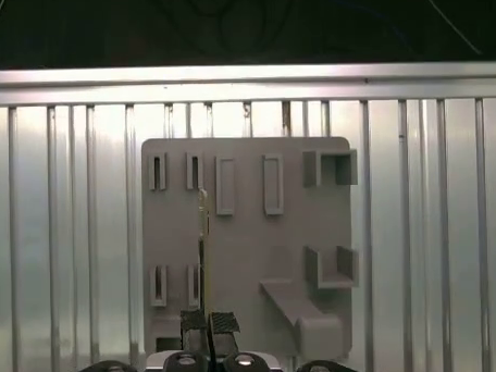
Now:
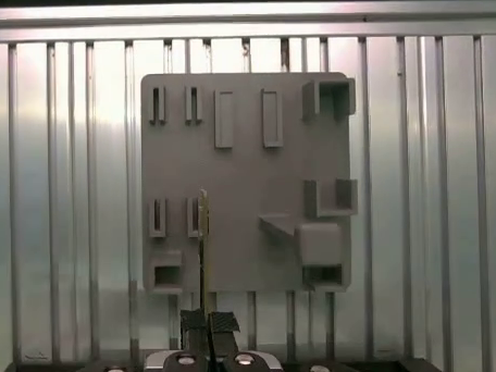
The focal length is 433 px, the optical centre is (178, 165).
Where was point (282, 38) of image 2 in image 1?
[283, 101]
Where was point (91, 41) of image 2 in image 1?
[92, 104]
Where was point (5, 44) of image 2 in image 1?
[6, 107]
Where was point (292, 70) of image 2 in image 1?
[293, 133]
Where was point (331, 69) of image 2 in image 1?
[332, 132]
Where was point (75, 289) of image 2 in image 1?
[76, 353]
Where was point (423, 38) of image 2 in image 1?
[425, 101]
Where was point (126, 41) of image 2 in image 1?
[127, 104]
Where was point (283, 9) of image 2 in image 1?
[284, 72]
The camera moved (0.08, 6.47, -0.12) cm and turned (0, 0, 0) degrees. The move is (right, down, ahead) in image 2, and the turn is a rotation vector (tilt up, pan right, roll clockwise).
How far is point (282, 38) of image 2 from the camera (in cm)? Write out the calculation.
In image 1: (283, 101)
Lens distortion: small
Corrected for the turn = (283, 101) rotated by (0, 0, 0) degrees = (283, 101)
Shift in y = 101 - 38 = 63 px
Pixels from centre = 101 - 165 = -64 px
Depth = (focal length × move down - pixels from centre × move ahead) / shift = (433 × 6.47 - (-64) × (-0.12)) / 63 = (2801.51 - 7.68) / 63 = 2793.83 / 63 = 44.3 cm
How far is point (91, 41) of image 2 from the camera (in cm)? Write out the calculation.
In image 1: (92, 104)
Lens distortion: small
Corrected for the turn = (92, 104) rotated by (0, 0, 0) degrees = (92, 104)
Shift in y = 104 - 41 = 63 px
Pixels from centre = 104 - 165 = -61 px
Depth = (focal length × move down - pixels from centre × move ahead) / shift = (433 × 6.47 - (-61) × (-0.12)) / 63 = (2801.51 - 7.32) / 63 = 2794.19 / 63 = 44.4 cm
